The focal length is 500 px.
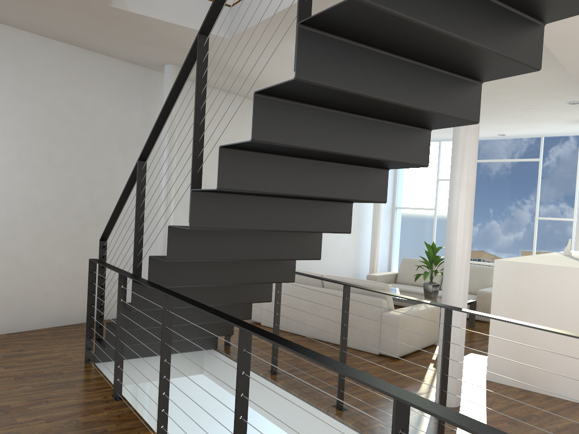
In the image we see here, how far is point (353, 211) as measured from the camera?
7.83m

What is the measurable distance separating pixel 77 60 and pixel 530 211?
6.36m

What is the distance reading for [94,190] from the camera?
177 inches

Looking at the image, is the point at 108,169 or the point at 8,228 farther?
the point at 108,169

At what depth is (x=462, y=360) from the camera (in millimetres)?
2963

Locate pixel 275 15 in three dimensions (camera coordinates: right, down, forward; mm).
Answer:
(-97, -1440, 3361)

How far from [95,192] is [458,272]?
321 cm

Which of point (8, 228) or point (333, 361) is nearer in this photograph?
point (333, 361)

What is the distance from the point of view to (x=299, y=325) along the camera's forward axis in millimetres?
4469

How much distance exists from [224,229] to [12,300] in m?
2.68

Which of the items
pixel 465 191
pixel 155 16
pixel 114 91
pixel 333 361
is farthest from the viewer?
pixel 114 91

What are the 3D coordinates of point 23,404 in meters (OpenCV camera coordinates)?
(-1.40, 0.92, 2.64)

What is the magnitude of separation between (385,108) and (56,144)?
3.30 metres

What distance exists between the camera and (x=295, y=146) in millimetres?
1832

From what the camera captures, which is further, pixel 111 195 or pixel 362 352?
pixel 111 195

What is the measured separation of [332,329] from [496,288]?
4.58ft

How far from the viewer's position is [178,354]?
3986 mm

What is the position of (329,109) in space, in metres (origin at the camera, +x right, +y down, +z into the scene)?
(0.15, -0.46, 1.91)

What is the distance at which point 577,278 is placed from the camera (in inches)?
124

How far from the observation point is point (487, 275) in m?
6.08

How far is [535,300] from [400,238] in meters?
5.49

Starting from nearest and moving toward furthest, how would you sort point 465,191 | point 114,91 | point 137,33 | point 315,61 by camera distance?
point 315,61, point 465,191, point 137,33, point 114,91

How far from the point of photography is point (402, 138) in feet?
7.04
